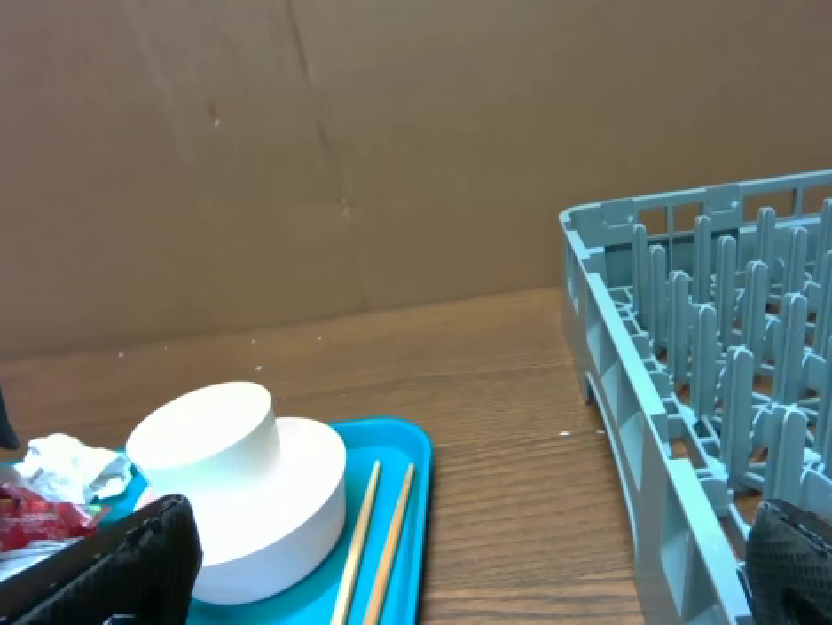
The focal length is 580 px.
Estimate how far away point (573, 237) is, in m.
0.454
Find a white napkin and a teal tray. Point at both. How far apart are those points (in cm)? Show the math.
White napkin: at (71, 471), depth ~ 40.2 cm
Teal tray: at (391, 441), depth ~ 41.1 cm
Offset in the image plane ~ 22.5 cm
Depth offset = 41.1 - 40.2 = 0.9 cm
Total distance = sqrt(offset in the image plane**2 + depth offset**2) = sqrt(22.5**2 + 0.9**2) = 22.5 cm
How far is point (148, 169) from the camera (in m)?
0.578
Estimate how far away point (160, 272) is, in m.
0.629
